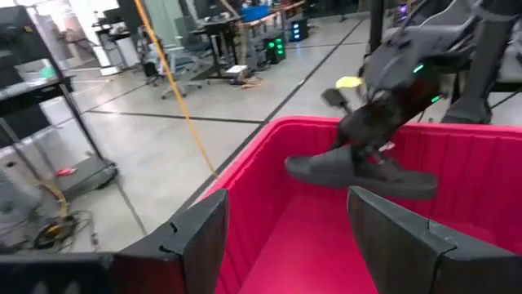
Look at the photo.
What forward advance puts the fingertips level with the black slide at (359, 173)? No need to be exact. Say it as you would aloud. twenty-eight centimetres
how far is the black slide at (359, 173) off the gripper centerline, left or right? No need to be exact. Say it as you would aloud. right by fourteen centimetres
